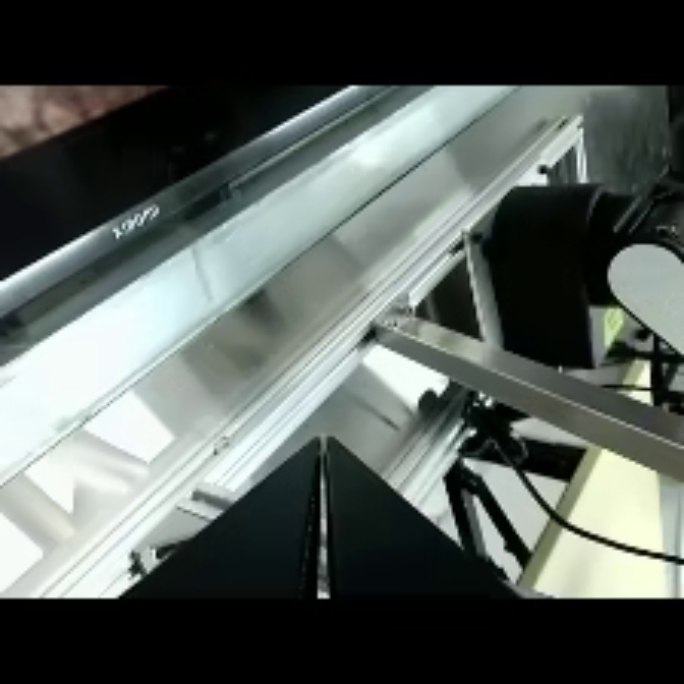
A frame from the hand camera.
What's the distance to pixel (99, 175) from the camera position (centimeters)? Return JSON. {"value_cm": 31.9}
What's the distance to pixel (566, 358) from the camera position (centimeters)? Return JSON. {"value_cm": 57.0}
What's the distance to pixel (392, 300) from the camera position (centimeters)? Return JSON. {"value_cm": 47.1}
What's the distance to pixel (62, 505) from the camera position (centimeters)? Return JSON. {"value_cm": 31.8}
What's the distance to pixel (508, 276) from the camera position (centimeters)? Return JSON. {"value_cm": 56.5}
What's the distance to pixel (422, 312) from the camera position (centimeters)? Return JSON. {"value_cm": 51.9}
